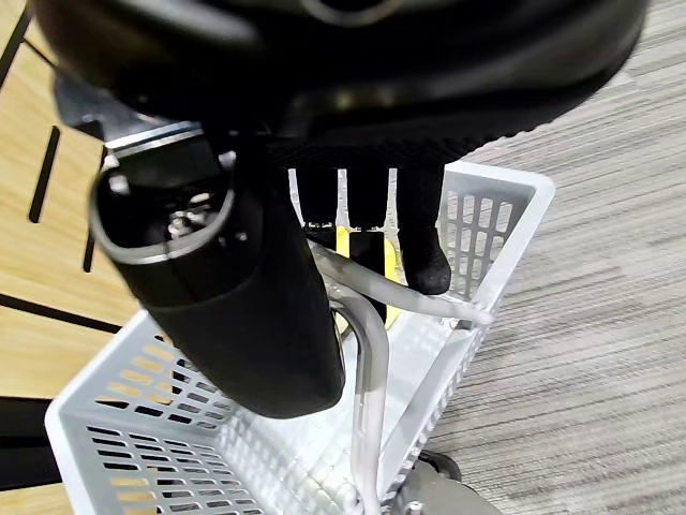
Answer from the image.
Question: quick check: the spot at [659, 348] or the spot at [490, 256] closer to cam?
[A] the spot at [659, 348]
[B] the spot at [490, 256]
Answer: B

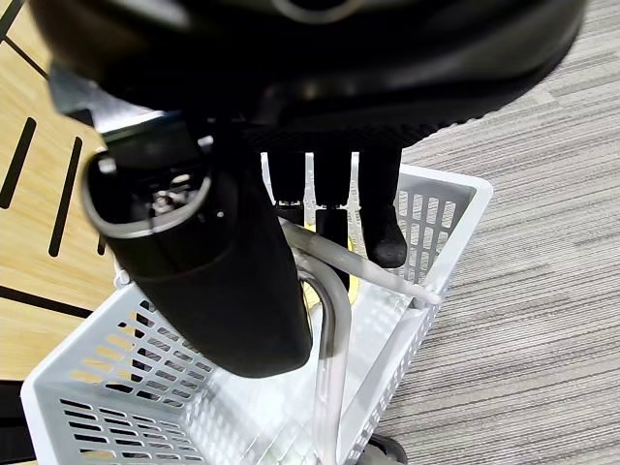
Question: quick check: the spot at [535, 126] or the spot at [61, 360] closer to cam?
[A] the spot at [535, 126]
[B] the spot at [61, 360]
Answer: B

